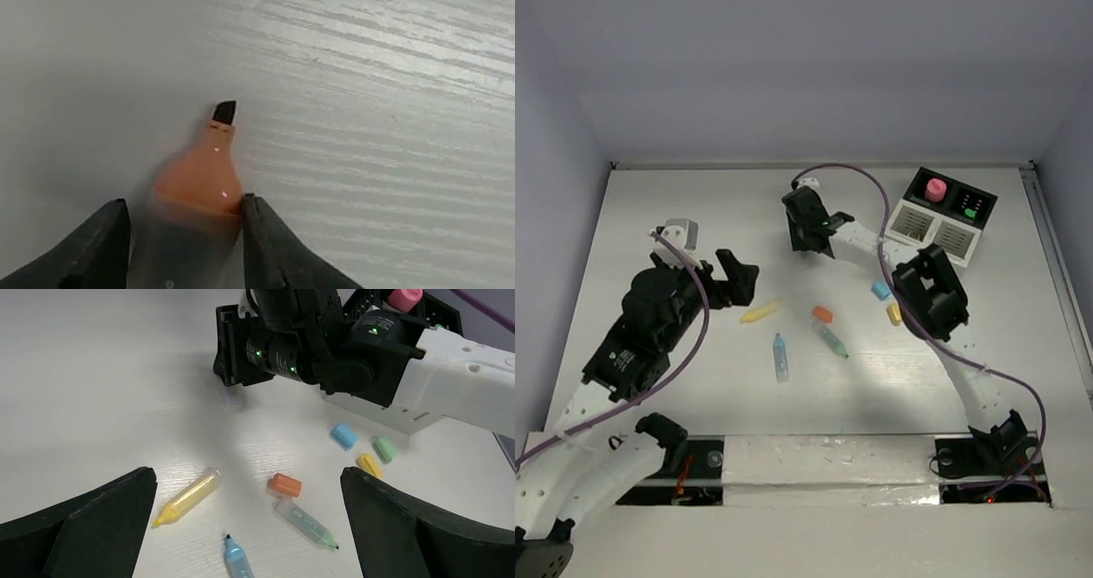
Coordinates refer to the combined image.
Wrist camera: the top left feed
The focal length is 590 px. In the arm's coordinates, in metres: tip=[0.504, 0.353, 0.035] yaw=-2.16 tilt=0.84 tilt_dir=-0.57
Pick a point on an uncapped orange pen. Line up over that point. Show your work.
Uncapped orange pen: at (196, 176)
Going straight down, the gripper lands at: (185, 211)
Error right in the picture ≈ 0.002 m
Error up in the picture ≈ 0.009 m
Picture right, in the arm's axes = (cos(yaw), sin(yaw)) = (cos(-2.16), sin(-2.16)) = (-0.556, -0.831)
Picture up, in the arm's axes = (-sin(yaw), cos(yaw)) = (0.831, -0.556)
Move = error right × picture right + error up × picture up = 0.002 × (-0.556, -0.831) + 0.009 × (0.831, -0.556) = (0.006, -0.007) m
Goal = tip + move = (0.504, 0.353) + (0.006, -0.007) = (0.510, 0.346) m
Length of the move = √(0.006² + (-0.007)²) = 0.009 m
Already lined up (within 0.02 m)? 0.009 < 0.02, so yes
